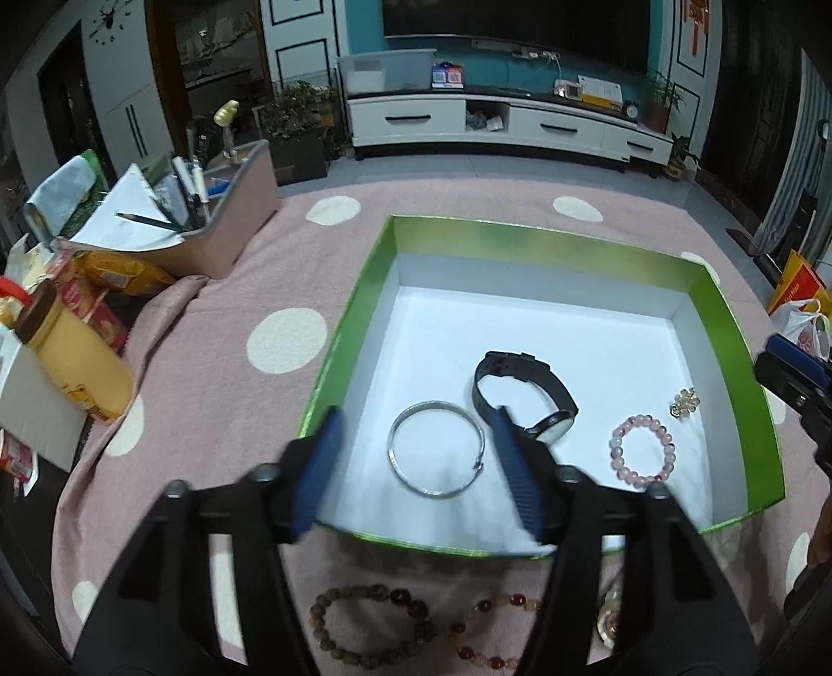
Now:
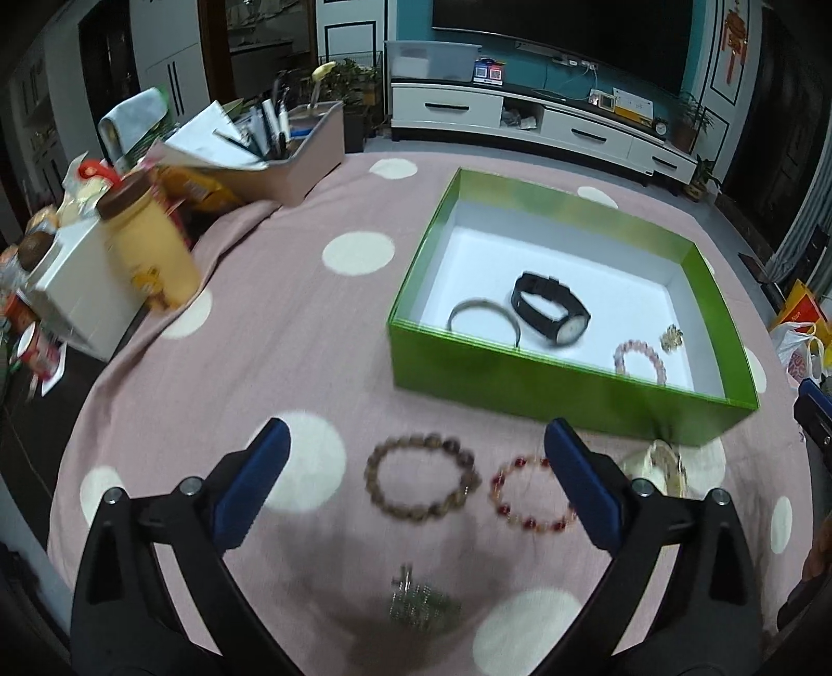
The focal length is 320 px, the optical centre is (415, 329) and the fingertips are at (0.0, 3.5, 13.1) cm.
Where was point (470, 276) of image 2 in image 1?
[419, 361]
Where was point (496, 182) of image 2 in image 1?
[442, 226]
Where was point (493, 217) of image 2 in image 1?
[447, 269]
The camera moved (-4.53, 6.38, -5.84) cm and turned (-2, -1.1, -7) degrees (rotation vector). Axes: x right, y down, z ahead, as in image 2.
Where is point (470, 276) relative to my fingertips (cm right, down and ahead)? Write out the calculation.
Match in image 1: (419, 361)
Lens distortion: small
Without the rotation = (419, 361) rotated by (2, 1.1, 7) degrees = (422, 350)
Shift in y = 350 − 276 = 74 px
Pixels from centre = 350 − 329 = 21 px
Depth = (focal length × move down − pixels from centre × move ahead) / shift = (320 × 6.38 − 21 × (-5.84)) / 74 = (2041.6 − (-122.64)) / 74 = 2164.24 / 74 = 29.2 cm
Right of the camera ≈ 5.1 cm
Down from the camera ≈ -5.0 cm
From the fingertips = (right, down, depth) − fingertips = (5.1, -5.0, 29.2) − (0.0, 3.5, 13.1) = (5.1, -8.5, 16.1) cm
Between the fingers? no
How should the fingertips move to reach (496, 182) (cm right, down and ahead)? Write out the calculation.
Match in image 1: (442, 226)
Lens distortion: too large to triangulate
Depth ≈ 27.9 cm
Right of the camera ≈ 7.8 cm
Down from the camera ≈ -14.3 cm
From the fingertips = (right, down, depth) − fingertips = (7.8, -14.3, 27.9) − (0.0, 3.5, 13.1) = (7.8, -17.8, 14.8) cm
Between the fingers? no
